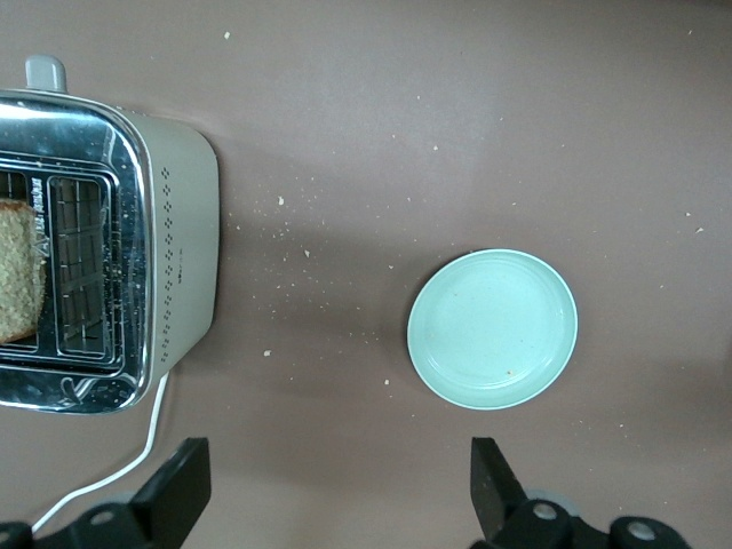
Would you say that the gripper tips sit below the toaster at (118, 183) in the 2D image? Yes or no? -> Yes.
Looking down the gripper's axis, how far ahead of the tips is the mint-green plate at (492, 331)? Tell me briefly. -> 36.5 cm more.
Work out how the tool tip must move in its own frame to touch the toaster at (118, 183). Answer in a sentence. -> Go 16.9 cm to the left, 11.7 cm up and 15.9 cm forward.
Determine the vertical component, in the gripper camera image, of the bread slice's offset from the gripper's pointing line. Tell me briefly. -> About 5.9 cm up.
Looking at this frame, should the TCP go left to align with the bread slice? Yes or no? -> Yes
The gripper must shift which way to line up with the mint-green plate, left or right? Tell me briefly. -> Right.
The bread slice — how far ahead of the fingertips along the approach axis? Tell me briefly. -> 17.0 cm or so.
